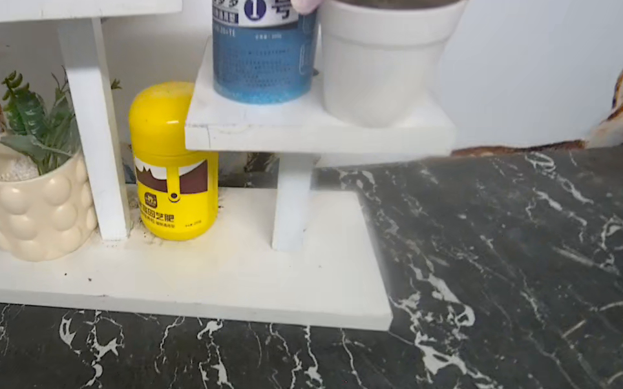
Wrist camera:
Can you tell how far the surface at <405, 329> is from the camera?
About 361 millimetres
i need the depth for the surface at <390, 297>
About 383 millimetres
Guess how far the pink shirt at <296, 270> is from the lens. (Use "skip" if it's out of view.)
skip
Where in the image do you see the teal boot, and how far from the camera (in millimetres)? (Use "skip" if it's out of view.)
skip
